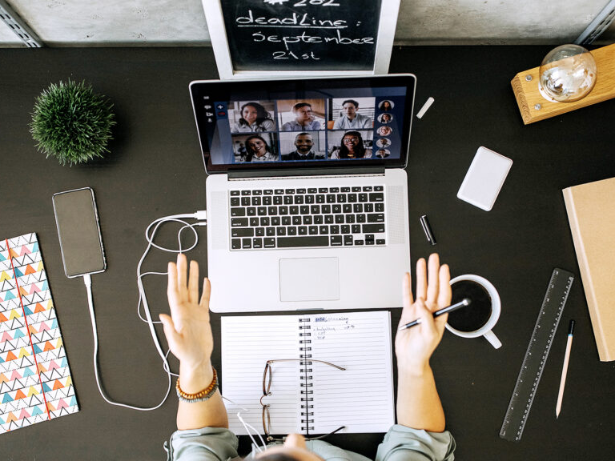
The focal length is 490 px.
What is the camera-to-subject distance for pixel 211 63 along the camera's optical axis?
118cm

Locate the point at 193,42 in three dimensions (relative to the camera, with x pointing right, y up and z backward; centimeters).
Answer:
(-27, 45, -117)

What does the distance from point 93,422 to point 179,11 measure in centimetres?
94

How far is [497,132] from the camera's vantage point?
1.16m

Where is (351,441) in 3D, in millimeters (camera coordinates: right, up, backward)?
(99, -478, -1105)

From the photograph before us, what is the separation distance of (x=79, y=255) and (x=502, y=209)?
995mm

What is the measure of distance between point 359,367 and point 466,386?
0.25 metres

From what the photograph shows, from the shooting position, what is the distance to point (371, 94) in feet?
3.26

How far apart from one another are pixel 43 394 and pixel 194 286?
0.46 metres

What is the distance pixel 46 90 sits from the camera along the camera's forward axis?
3.83ft

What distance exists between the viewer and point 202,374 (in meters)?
1.02

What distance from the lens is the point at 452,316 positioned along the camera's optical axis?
1.10 metres

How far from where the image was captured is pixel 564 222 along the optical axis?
1142 millimetres

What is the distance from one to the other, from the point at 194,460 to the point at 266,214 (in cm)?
53

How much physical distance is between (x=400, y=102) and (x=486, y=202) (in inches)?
12.8

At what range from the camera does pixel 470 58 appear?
1175mm

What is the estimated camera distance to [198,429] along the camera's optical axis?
1.02 m

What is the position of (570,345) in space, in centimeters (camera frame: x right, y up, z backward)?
(60, -26, -110)
